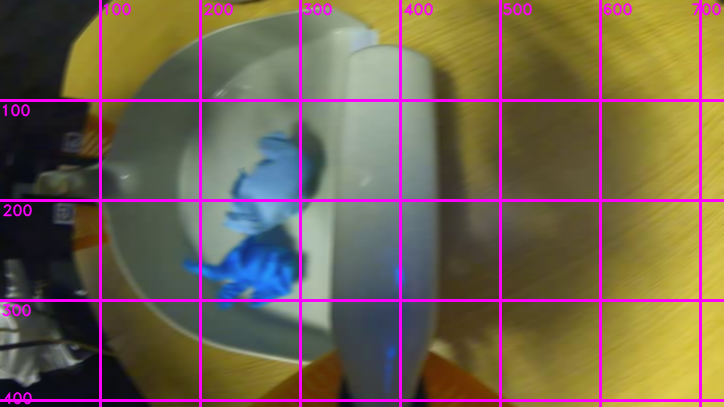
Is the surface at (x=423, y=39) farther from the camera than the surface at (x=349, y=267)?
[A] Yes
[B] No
[A] Yes
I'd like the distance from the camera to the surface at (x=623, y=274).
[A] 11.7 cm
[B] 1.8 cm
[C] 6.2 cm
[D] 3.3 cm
[A] 11.7 cm
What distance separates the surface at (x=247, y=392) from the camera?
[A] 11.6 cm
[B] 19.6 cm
[B] 19.6 cm
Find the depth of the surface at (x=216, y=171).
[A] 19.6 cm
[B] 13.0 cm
[A] 19.6 cm
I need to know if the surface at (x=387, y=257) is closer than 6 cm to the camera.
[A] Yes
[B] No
[B] No
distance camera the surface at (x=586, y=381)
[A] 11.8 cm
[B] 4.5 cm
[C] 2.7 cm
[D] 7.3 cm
[A] 11.8 cm
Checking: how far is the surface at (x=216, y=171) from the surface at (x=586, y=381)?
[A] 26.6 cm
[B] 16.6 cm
[A] 26.6 cm
